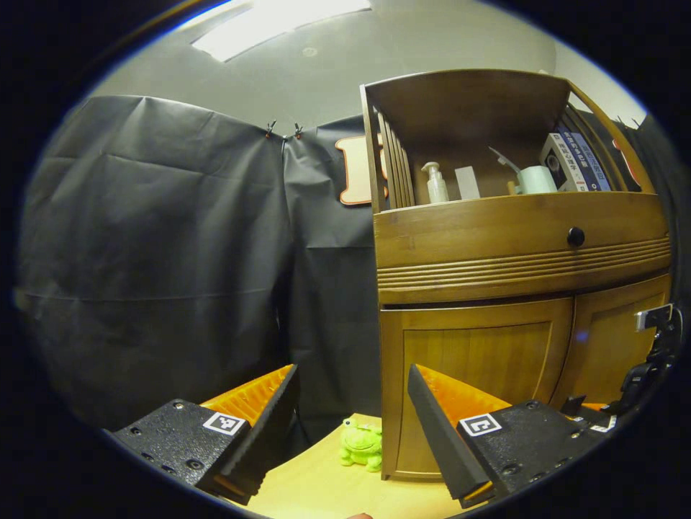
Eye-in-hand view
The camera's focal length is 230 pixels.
**Camera distance of point (430, 164) in m? Answer in a sentence.**
It's about 0.495 m away.

**ok so point (345, 362) and point (263, 401), which one is further away from the camera in this shot
Answer in a sentence.**
Point (345, 362) is deeper.

**For this photo, is point (443, 225) or point (311, 170) closer to the camera? Answer in a sentence.**
Point (443, 225) is closer.

